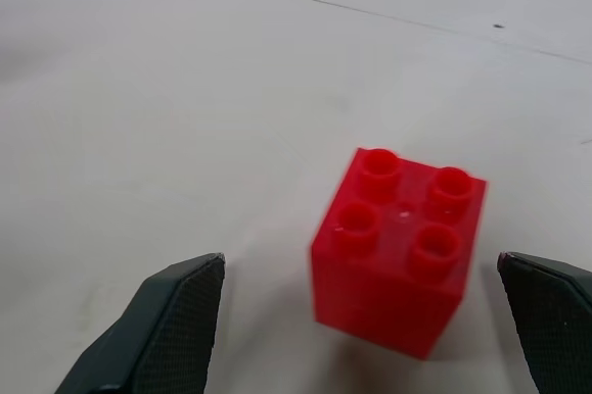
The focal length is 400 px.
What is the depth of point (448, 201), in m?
0.084
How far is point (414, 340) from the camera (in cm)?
9.0
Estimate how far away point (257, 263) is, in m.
0.111
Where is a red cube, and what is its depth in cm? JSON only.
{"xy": [392, 248], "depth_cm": 8.1}
